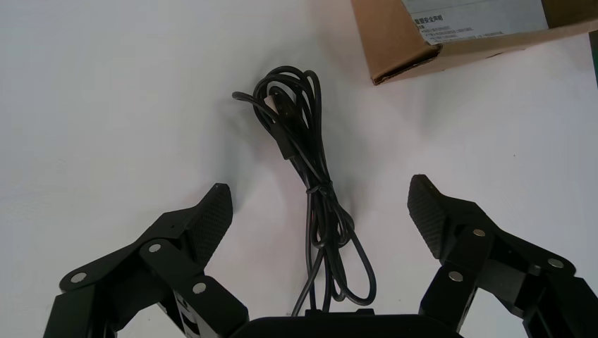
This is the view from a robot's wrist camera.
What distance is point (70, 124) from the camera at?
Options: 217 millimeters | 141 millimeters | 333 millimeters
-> 141 millimeters
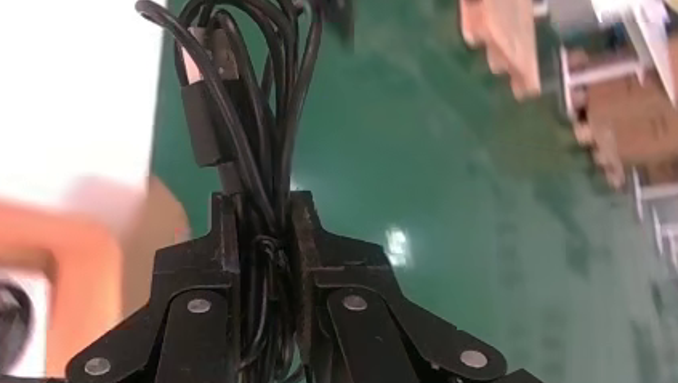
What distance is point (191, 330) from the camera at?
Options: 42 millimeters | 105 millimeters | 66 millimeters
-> 105 millimeters
